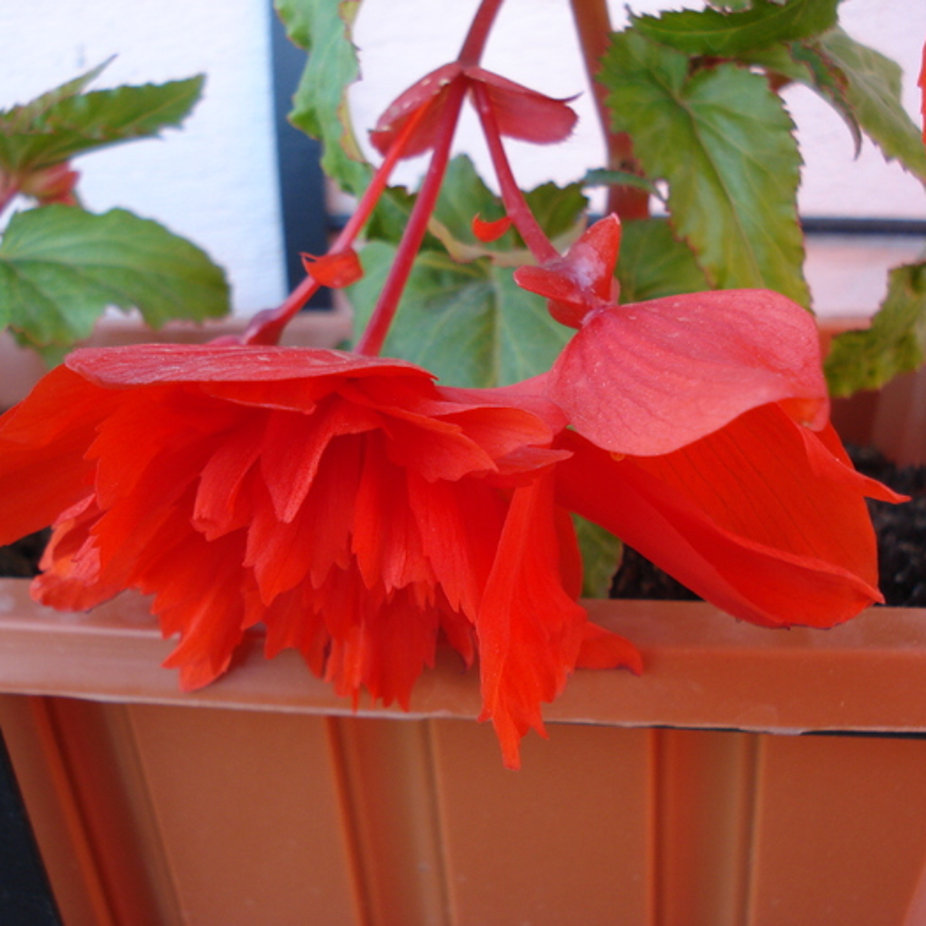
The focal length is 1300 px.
I'm trying to figure out if the red stem located at (415, 226) or the small green leaflet located at (43, 277) is closer to the camera. Which?
The red stem.
In this picture, how far from the camera is the red flower petal located at (741, 519)?
135 millimeters.
